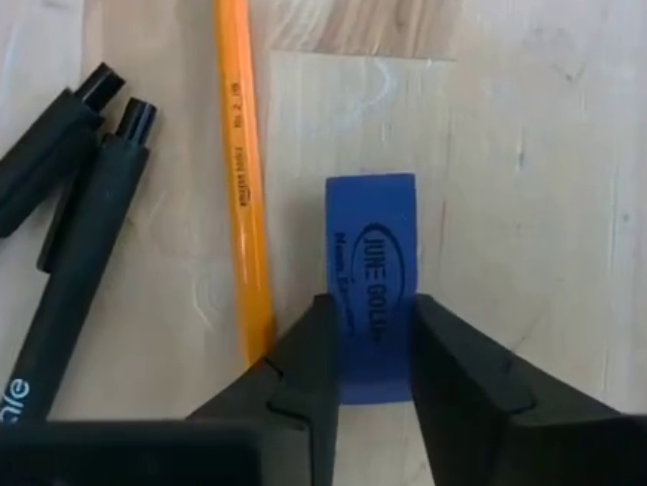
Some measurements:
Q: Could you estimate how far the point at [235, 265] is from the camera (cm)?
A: approximately 10.4 centimeters
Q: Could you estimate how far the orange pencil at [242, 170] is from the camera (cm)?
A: approximately 10.2 centimeters
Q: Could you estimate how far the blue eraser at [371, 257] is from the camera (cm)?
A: approximately 9.9 centimeters
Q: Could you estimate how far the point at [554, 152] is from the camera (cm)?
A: approximately 10.7 centimeters
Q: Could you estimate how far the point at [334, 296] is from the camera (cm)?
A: approximately 9.9 centimeters
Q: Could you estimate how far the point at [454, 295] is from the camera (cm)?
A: approximately 10.8 centimeters
